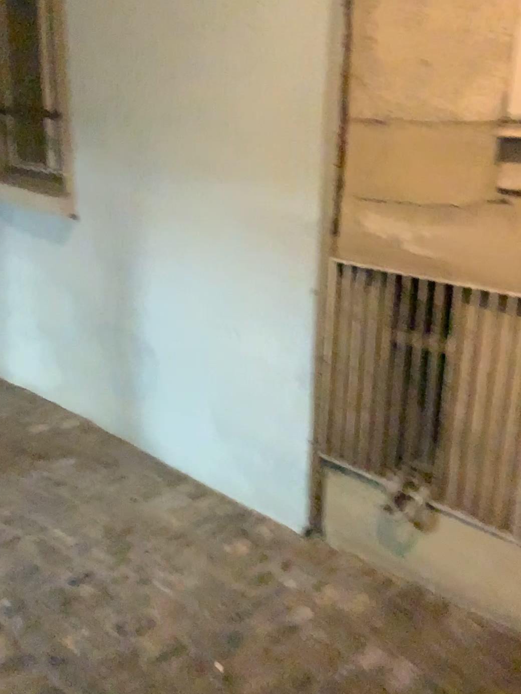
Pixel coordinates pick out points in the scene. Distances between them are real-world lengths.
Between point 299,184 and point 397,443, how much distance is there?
0.79 metres

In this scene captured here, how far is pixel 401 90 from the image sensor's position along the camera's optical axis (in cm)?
201

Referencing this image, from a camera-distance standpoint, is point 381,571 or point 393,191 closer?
point 393,191

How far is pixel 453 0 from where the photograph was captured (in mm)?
1850

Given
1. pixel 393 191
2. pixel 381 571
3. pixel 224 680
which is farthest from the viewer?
pixel 381 571

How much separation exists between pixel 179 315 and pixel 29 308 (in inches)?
65.5

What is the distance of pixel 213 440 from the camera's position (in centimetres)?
292

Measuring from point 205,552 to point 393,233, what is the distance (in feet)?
3.84

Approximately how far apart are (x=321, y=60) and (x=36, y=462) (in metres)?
2.08

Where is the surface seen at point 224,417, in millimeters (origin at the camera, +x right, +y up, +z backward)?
(-128, -252, -2837)

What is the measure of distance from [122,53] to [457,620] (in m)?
2.32

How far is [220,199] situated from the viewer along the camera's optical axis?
2.65 m

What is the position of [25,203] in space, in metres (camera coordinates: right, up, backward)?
(-1.17, 0.71, -3.99)

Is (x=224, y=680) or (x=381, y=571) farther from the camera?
(x=381, y=571)

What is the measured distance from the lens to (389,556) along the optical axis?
230cm

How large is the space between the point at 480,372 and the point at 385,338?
0.32m

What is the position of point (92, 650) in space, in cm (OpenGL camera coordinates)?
(-43, -79, -205)

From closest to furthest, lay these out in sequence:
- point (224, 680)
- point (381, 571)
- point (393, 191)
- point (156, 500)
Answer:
point (224, 680) < point (393, 191) < point (381, 571) < point (156, 500)

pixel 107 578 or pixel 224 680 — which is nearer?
pixel 224 680

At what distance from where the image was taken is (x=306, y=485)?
2494 mm

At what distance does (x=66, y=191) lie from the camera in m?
3.68

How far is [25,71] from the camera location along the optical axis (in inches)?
168

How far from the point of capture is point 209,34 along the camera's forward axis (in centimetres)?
255
